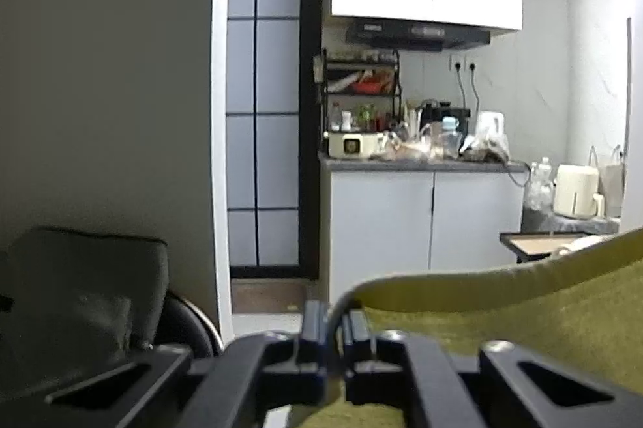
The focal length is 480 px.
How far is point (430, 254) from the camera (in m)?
2.288
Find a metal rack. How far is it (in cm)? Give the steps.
Location: (345, 67)
Edges: (319, 90), (401, 85)
Size in the image = sqrt((401 - 319)^2 + (90 - 85)^2) = 82 px
Actual size ≈ 44.2 cm
Depth = focal length * actual size / size in the image = 480 * 44.2 / 82 = 258.7 cm
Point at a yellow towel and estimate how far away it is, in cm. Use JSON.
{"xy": [552, 305], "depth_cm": 19.2}
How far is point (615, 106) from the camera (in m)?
2.272
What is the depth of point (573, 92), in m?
2.671
